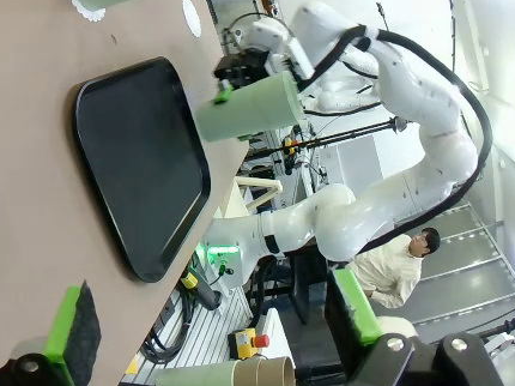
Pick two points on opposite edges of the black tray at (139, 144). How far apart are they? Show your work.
True size ~ 26.4 cm
Edge pixels: (115, 72), (175, 253)
Size in the image = sqrt((175 - 115)**2 + (253 - 72)**2) = 191 px
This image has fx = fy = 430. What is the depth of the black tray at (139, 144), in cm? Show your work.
Depth = focal length * true size / size in the image = 430 * 26.4 / 191 = 59.4 cm
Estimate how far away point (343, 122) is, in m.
2.587
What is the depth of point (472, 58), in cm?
360.5
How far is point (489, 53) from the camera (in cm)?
325.0
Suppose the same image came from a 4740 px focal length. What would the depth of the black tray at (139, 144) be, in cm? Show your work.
Depth = focal length * true size / size in the image = 4740 * 26.4 / 191 = 655.2 cm
